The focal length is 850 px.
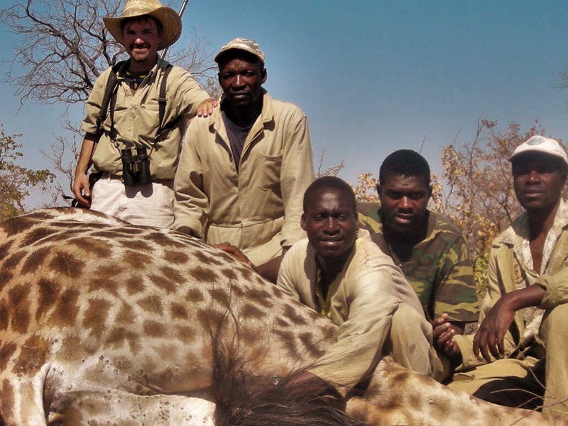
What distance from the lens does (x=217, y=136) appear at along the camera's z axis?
17.2 feet

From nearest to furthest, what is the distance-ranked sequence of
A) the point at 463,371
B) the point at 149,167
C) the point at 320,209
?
the point at 320,209
the point at 463,371
the point at 149,167

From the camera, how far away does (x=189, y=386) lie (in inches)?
133

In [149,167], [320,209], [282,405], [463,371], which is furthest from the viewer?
[149,167]

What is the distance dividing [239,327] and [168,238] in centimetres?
66

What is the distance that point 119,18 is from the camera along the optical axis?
579 cm

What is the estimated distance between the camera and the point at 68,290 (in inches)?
137

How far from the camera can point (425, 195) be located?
459 centimetres

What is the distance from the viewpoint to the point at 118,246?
3.74 meters

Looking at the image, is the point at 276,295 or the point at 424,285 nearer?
the point at 276,295

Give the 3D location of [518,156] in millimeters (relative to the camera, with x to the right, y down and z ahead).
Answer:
(1157, -273, 4386)

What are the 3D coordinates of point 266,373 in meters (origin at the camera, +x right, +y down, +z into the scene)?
(-0.07, 0.67, 3.51)

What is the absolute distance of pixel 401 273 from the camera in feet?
13.8

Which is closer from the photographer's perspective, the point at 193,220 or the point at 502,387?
the point at 502,387

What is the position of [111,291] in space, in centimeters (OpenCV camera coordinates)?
(-71, 32, 347)

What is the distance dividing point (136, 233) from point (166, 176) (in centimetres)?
193

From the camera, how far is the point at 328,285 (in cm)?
409

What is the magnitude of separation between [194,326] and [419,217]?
1662mm

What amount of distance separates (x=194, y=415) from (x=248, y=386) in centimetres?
24

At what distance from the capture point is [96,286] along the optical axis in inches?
137

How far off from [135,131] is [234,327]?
265 centimetres

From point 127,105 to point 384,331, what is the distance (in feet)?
9.88

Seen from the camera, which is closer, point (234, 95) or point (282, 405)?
point (282, 405)
